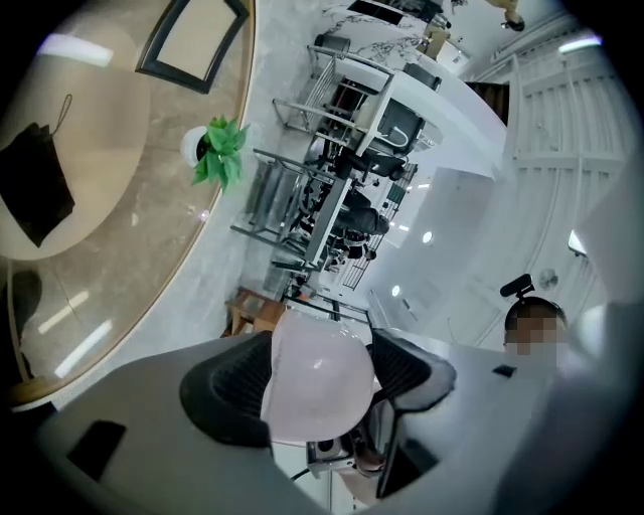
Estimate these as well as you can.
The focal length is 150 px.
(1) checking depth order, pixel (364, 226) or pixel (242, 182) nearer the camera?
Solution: pixel (242, 182)
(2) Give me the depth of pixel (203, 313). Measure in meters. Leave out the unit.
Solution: 1.13
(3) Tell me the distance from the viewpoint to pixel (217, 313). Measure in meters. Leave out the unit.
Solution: 1.43
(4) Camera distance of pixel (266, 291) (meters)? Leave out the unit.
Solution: 2.19
